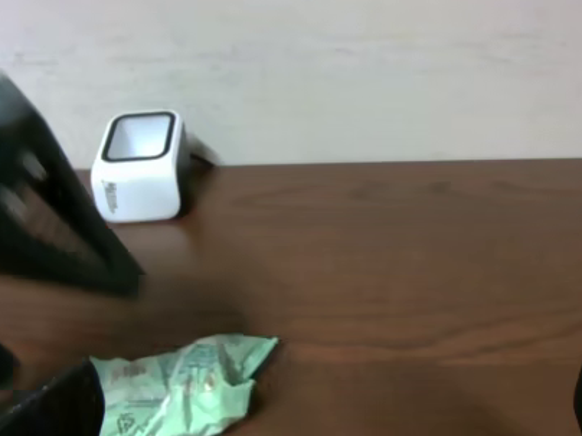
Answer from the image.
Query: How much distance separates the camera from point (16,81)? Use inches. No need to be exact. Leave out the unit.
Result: 24
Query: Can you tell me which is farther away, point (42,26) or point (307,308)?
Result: point (42,26)
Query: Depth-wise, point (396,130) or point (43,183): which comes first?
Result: point (43,183)
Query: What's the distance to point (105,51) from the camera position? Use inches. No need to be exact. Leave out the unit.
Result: 22
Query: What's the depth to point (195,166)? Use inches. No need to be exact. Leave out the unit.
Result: 24
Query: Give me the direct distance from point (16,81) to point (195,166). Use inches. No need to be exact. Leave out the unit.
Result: 9
